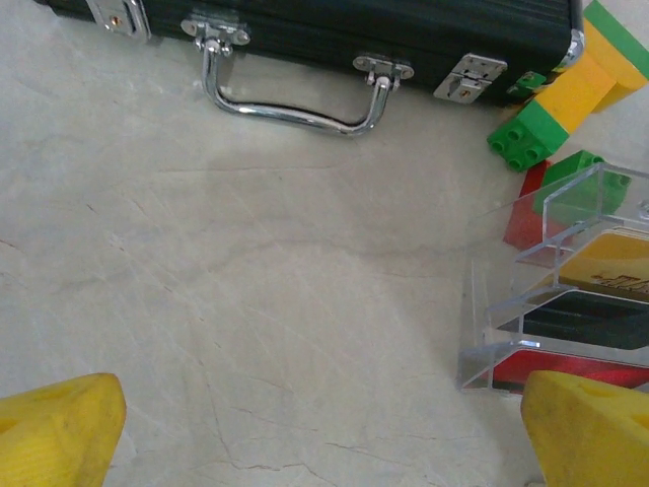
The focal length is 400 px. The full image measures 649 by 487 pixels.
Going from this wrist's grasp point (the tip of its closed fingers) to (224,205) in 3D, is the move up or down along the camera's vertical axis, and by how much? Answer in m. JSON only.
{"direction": "up", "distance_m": 0.057}

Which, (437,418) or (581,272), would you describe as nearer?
(581,272)

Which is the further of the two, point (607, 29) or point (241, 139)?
point (607, 29)

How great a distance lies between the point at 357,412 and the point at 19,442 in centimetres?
17.7

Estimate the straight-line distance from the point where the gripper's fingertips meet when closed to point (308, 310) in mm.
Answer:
128

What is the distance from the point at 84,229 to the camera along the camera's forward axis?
20.8cm

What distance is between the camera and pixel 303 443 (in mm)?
207

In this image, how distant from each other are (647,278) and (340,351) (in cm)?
14.7

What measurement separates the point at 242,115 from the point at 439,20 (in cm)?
11.5

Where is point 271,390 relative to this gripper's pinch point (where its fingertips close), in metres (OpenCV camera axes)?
(-0.026, 0.041, 0.117)

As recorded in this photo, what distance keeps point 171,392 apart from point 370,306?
114mm

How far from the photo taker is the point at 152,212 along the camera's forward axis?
0.708 feet

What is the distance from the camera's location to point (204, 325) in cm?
20.9

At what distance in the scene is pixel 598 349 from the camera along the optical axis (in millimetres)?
200

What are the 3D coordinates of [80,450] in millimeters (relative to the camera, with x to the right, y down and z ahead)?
(-47, 41, 78)

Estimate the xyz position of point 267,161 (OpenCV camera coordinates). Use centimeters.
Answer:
(-3.0, -4.8, 23.3)

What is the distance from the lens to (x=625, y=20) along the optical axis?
30.8 cm

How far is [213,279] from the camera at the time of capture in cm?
21.5

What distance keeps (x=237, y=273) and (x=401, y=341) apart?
0.100 metres

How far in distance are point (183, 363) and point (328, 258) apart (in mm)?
95

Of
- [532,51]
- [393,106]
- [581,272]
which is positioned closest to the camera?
[581,272]

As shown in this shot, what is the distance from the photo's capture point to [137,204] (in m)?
0.215

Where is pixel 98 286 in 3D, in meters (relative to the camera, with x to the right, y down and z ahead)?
(-0.113, 0.022, 0.204)

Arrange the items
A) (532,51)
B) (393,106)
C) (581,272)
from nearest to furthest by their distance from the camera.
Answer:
(581,272) → (532,51) → (393,106)

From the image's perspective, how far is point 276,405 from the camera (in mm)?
208

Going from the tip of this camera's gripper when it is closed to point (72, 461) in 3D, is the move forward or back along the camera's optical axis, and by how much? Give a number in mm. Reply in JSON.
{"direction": "back", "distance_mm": 17}

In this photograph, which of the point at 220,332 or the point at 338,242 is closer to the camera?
the point at 220,332
